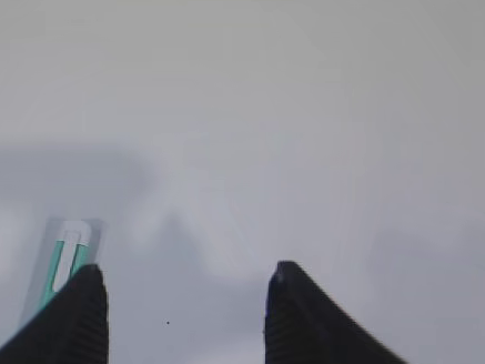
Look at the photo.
**The teal pen near (67, 258): how far in front of the fingers, along the direction the hand points? Tell me briefly.**
About 0.125 m.

**How far to the side of the end effector does the teal pen near (67, 258) lie? Tell me briefly.**
Estimate: 0.055 m to the left.

